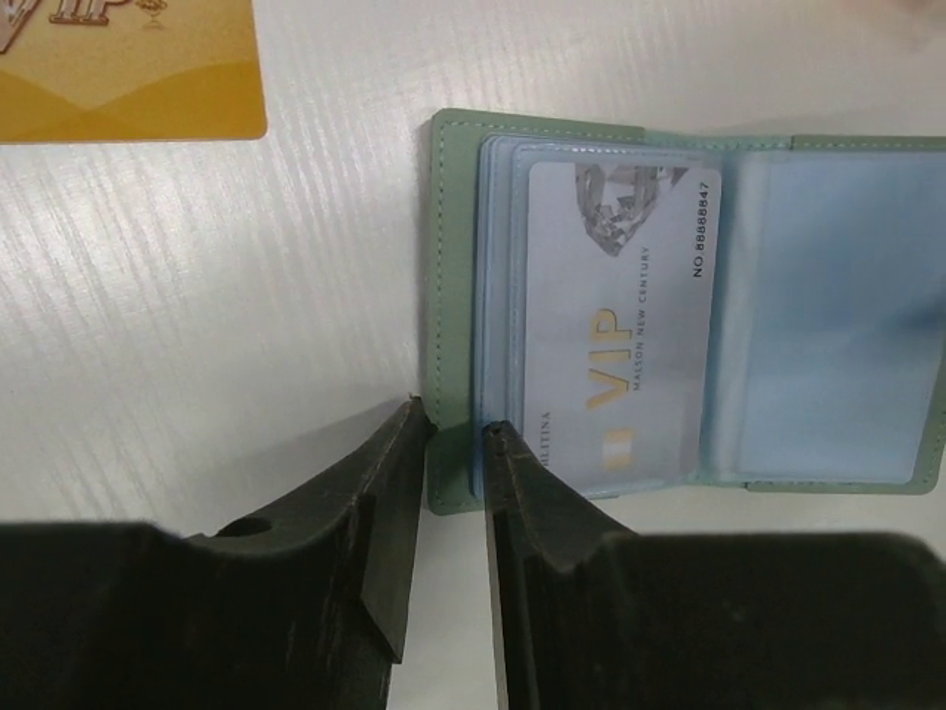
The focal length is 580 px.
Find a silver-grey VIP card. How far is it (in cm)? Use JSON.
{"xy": [623, 225], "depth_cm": 14.8}
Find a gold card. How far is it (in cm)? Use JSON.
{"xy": [93, 70], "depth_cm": 11.9}
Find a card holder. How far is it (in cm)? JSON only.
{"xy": [825, 346], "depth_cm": 16.3}
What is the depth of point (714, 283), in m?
0.160
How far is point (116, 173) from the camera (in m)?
0.123
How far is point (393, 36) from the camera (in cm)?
13.5
